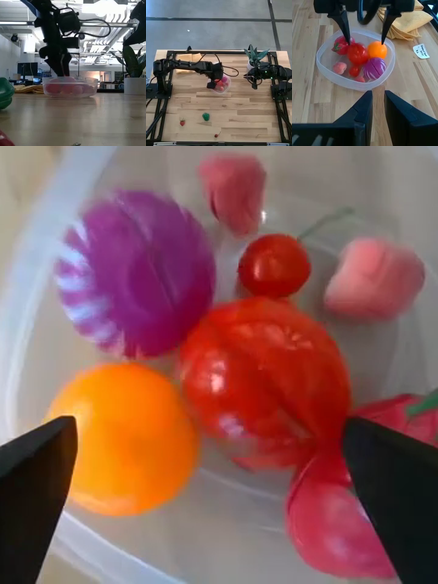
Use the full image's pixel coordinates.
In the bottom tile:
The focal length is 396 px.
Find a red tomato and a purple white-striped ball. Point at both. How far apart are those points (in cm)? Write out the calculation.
Red tomato: at (264, 383), depth ≈ 11.1 cm
Purple white-striped ball: at (137, 268), depth ≈ 11.7 cm
Offset across the image ≈ 5.0 cm
Depth offset = 11.7 - 11.1 = 0.6 cm
Distance = sqrt(offset across the image^2 + depth offset^2) = sqrt(5.0^2 + 0.6^2) = 5.0 cm
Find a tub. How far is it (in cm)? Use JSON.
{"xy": [22, 329], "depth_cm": 16.7}
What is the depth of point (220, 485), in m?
0.160
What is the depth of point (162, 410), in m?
0.128
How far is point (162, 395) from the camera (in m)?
0.130
